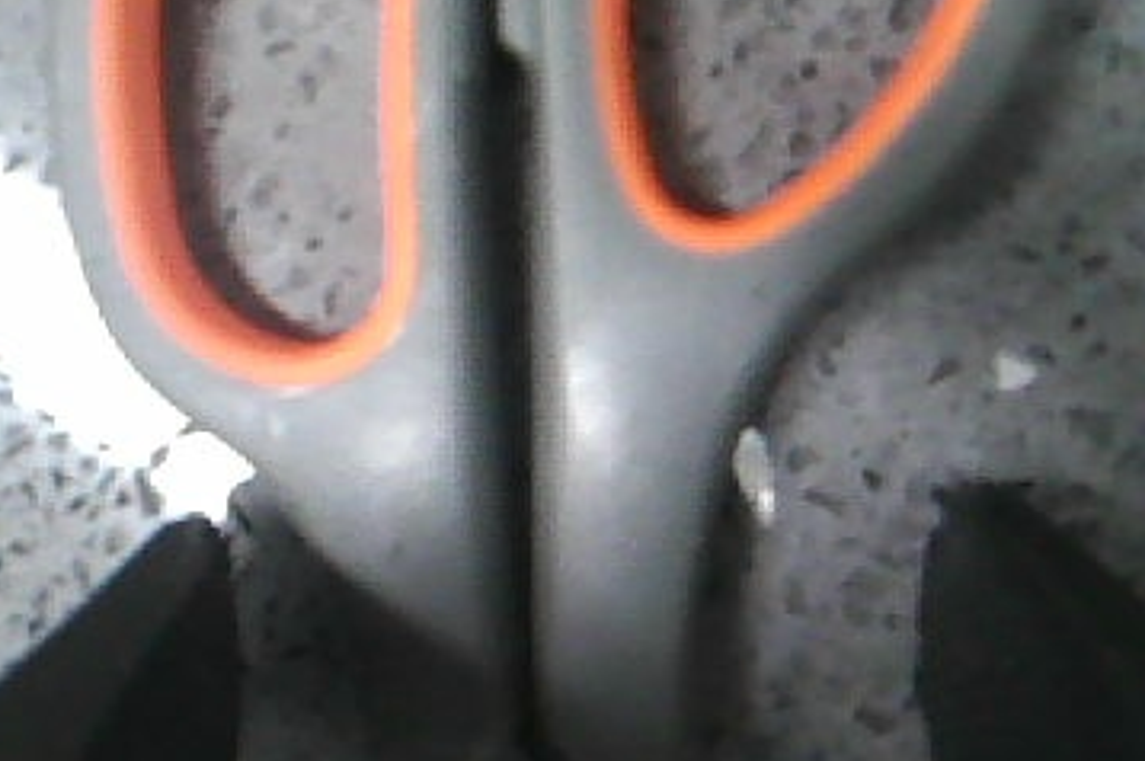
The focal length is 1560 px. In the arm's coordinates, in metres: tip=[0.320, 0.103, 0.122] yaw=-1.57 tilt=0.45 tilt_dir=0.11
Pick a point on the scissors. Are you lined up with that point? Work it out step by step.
Scissors: pixel (510, 503)
Going straight down, the gripper lands at: (607, 618)
Offset right in the picture: about -0.007 m
Offset up in the picture: about 0.008 m
Picture right, in the arm's axes = (cos(yaw), sin(yaw)) = (cos(-1.57), sin(-1.57)) = (0.001, -1.000)
Picture up, in the arm's axes = (-sin(yaw), cos(yaw)) = (1.000, 0.001)
Move = offset right * picture right + offset up * picture up = -0.007 * (0.001, -1.000) + 0.008 * (1.000, 0.001) = (0.008, 0.007) m
Goal = tip + move = (0.320, 0.103) + (0.008, 0.007) = (0.328, 0.110) m
Distance to move = sqrt(0.008^2 + 0.007^2) = 0.011 m
Lined up (within 0.02 m)? 0.011 < 0.02, so yes
